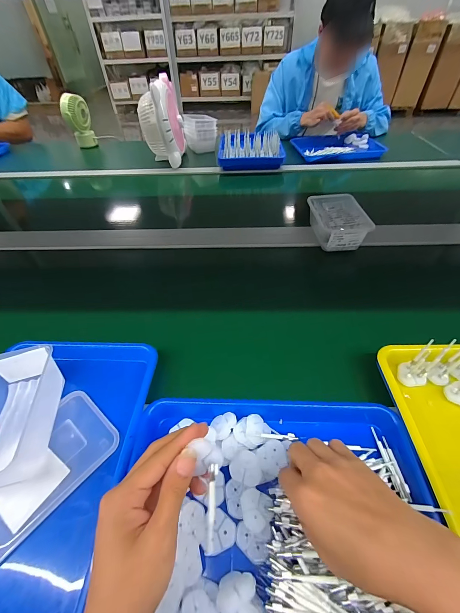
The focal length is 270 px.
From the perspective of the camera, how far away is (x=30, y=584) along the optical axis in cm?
26.5

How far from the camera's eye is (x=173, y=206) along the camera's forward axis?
45.00 inches

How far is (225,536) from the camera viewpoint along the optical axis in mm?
275

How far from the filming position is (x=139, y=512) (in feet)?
0.66

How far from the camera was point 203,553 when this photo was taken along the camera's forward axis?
25.9cm

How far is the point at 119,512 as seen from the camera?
19.8 cm

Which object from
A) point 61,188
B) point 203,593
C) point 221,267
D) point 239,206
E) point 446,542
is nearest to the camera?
point 446,542

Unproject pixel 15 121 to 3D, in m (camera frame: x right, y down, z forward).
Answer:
(-1.128, -0.978, 1.399)

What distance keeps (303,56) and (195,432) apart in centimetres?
157.0

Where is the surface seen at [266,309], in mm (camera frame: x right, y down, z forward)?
(108, 9, 782)

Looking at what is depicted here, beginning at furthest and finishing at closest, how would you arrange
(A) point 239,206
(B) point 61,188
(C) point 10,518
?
1. (B) point 61,188
2. (A) point 239,206
3. (C) point 10,518

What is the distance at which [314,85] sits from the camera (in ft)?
3.99

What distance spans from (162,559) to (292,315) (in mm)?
637

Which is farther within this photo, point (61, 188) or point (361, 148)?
point (61, 188)

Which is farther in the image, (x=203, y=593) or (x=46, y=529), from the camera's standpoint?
(x=46, y=529)

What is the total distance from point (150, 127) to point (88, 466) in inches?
41.61

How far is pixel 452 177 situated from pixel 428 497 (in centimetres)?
139.0

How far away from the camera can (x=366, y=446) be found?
13.11 inches

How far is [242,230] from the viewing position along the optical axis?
2.530ft

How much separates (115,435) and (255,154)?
101.2 centimetres

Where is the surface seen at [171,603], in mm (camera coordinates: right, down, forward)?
(-53, 268, 239)

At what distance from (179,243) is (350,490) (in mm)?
693

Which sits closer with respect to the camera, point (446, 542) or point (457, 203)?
point (446, 542)
